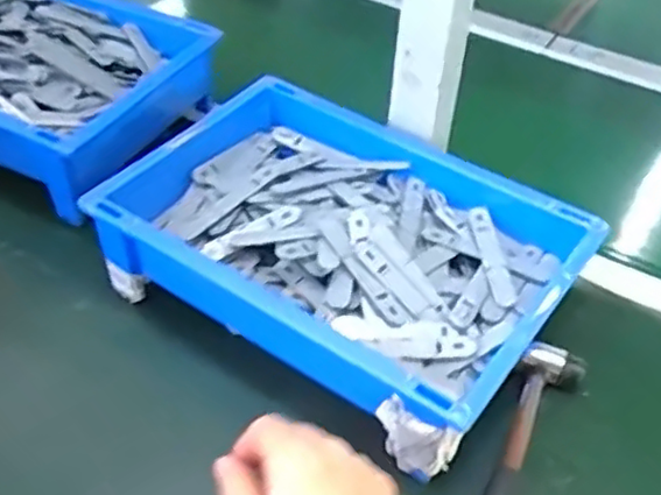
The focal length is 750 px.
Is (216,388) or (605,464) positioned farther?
(216,388)

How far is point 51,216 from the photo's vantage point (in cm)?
61.9

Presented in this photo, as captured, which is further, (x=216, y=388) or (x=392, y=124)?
(x=392, y=124)

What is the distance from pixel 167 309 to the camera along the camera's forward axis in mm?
567

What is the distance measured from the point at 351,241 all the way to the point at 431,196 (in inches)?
3.85

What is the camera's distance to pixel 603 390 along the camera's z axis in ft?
1.76

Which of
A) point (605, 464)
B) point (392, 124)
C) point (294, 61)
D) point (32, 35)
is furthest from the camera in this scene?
point (294, 61)

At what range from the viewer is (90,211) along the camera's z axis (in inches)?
20.38

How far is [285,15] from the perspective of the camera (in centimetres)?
167.5

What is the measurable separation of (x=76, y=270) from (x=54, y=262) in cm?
2.6

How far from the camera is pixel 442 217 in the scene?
563 mm

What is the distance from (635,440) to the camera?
20.01 inches

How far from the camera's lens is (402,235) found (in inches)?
21.16

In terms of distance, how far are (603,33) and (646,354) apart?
2.434 ft

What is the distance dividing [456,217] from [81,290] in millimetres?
290

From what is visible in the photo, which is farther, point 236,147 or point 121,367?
point 236,147

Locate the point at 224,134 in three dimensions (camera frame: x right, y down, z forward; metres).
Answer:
(-0.086, -0.090, 0.617)

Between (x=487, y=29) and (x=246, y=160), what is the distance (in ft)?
1.31

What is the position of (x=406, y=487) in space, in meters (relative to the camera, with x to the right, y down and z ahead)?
(0.048, 0.153, 0.466)

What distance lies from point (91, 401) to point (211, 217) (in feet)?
0.53

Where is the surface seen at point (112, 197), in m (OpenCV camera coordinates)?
(-0.156, -0.035, 0.543)

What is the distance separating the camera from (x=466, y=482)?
0.47m

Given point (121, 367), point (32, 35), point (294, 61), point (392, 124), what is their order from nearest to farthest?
point (121, 367) → point (392, 124) → point (32, 35) → point (294, 61)
